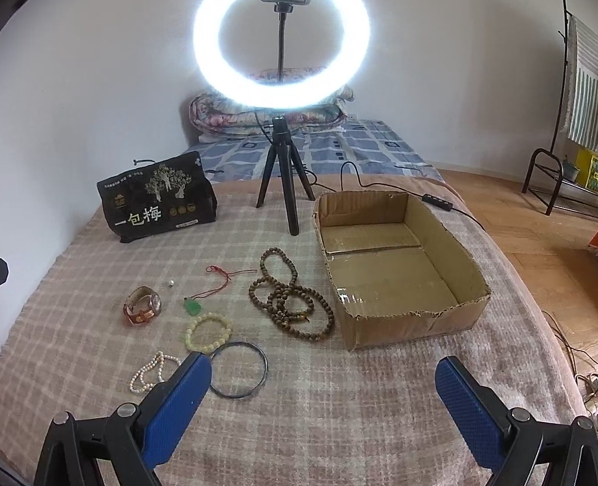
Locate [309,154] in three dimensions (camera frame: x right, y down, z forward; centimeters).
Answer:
(3.3, -30.6, 90.1)

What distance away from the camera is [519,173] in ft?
5.11

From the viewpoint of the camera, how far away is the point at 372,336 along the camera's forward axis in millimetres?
239

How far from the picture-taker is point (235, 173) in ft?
2.52

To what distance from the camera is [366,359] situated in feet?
0.84

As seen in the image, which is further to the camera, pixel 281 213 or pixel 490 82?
pixel 490 82

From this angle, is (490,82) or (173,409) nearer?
(173,409)

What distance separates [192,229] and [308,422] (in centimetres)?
41.2

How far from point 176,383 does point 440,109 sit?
75.84 inches

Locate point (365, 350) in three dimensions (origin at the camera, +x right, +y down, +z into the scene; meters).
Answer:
(0.070, 0.114, 0.266)

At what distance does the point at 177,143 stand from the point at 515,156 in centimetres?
222.1

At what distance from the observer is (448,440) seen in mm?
167

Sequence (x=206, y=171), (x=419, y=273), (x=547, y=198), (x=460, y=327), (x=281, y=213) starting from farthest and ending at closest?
(x=547, y=198) → (x=206, y=171) → (x=281, y=213) → (x=419, y=273) → (x=460, y=327)

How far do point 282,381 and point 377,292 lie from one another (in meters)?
0.16

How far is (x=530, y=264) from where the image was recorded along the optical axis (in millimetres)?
820

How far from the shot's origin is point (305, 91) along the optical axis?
0.38m

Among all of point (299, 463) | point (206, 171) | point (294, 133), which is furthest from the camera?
point (294, 133)

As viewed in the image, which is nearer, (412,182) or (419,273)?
(419,273)

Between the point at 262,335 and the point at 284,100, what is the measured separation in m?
0.34

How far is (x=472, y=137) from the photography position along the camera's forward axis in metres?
1.51

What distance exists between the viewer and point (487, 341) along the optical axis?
9.84 inches

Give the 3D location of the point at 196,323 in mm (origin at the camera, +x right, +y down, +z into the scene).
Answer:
(-128, 96, 308)

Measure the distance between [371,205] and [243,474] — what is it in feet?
1.38
